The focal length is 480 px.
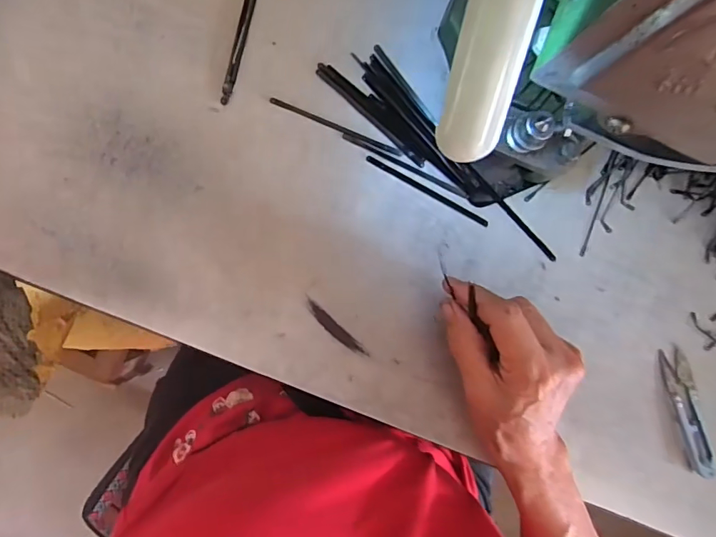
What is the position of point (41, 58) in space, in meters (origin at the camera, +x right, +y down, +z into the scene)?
(-0.213, -0.140, 0.316)

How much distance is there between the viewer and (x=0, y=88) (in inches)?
12.26

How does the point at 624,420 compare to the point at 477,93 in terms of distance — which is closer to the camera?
the point at 477,93

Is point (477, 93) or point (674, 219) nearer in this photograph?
point (477, 93)

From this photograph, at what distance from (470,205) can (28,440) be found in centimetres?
112.7

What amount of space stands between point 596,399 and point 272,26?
1.200ft

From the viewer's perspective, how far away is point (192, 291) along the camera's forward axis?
0.328 metres

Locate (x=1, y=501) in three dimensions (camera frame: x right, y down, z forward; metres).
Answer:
(-0.817, 0.533, 1.004)

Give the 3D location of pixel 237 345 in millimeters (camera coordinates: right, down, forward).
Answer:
(-87, 56, 333)

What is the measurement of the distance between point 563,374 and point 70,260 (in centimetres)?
32.8

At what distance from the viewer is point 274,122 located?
0.337m

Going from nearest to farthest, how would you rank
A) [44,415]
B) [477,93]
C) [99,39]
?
1. [477,93]
2. [99,39]
3. [44,415]

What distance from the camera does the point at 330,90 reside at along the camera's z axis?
1.114ft

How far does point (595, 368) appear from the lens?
37.7cm

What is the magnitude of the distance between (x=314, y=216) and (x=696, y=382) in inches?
12.48

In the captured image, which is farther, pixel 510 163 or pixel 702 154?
pixel 510 163

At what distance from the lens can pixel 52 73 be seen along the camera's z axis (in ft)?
1.037

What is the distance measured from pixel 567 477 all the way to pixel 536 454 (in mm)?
44

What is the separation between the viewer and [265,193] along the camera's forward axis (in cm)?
33.7

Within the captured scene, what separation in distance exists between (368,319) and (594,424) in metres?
0.194

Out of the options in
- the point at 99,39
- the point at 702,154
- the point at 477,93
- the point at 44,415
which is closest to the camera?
the point at 477,93

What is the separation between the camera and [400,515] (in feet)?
0.893

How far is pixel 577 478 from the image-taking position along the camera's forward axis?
0.366 m
